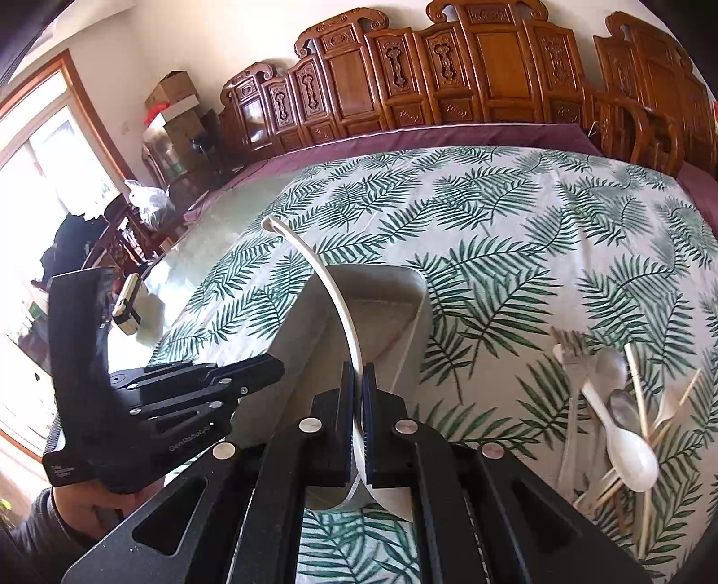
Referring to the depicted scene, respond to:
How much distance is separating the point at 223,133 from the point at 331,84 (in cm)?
95.8

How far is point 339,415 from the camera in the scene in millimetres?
87

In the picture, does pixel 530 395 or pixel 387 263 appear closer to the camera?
pixel 530 395

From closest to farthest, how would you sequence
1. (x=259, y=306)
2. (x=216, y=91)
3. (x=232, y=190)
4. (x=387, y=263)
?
1. (x=387, y=263)
2. (x=259, y=306)
3. (x=232, y=190)
4. (x=216, y=91)

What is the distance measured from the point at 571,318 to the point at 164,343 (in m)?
0.58

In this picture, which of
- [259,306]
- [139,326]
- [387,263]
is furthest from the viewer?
[139,326]

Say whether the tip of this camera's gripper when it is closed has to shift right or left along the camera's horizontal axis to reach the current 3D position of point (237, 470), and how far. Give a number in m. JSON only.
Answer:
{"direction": "left", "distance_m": 0.035}

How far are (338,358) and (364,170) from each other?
1.459ft

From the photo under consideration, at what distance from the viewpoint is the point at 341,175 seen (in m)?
0.57

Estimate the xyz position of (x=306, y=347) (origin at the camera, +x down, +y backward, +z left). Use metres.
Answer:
(0.045, -0.277, 0.052)

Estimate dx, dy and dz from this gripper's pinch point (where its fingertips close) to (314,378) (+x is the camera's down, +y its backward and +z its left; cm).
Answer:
(3.8, -13.5, 4.3)

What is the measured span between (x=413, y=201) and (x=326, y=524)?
42.7cm

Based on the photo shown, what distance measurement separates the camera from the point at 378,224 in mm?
399

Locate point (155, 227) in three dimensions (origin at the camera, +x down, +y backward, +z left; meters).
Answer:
(-0.489, -1.397, 1.309)

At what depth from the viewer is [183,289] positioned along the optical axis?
504 millimetres

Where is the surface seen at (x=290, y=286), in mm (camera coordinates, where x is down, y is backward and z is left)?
(-23, -372, 92)

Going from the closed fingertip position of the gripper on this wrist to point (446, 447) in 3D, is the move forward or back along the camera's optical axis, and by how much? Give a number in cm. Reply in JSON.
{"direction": "back", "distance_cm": 6.0}

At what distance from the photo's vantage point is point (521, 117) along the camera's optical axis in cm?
77.8

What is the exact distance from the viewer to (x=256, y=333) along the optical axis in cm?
33.6

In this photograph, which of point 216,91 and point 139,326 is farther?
point 216,91

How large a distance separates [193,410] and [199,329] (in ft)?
1.04

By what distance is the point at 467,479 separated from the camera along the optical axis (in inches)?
2.52

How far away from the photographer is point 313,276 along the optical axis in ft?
0.91

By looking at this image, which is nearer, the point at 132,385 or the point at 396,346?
the point at 132,385

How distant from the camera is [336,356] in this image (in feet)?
0.90

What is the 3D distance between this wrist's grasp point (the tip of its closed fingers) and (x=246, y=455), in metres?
0.07

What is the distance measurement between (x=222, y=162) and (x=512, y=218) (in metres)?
1.89
